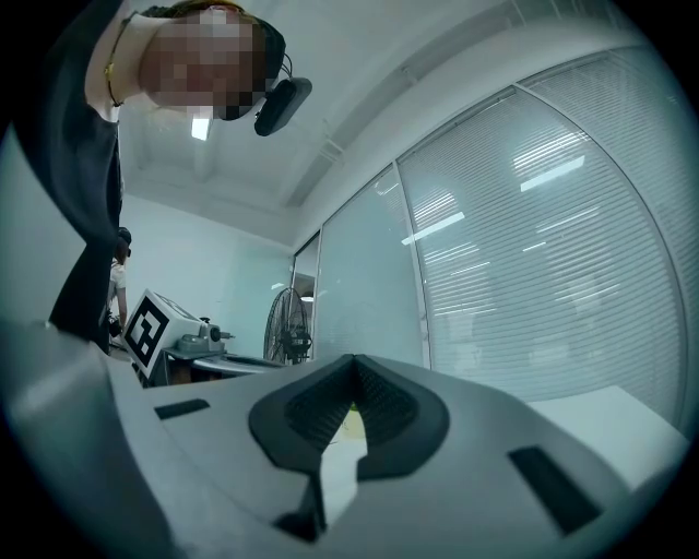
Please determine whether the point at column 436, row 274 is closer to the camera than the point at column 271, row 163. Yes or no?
Yes.
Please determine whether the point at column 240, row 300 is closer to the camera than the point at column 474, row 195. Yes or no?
No.
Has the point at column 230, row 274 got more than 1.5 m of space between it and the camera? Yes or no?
Yes.
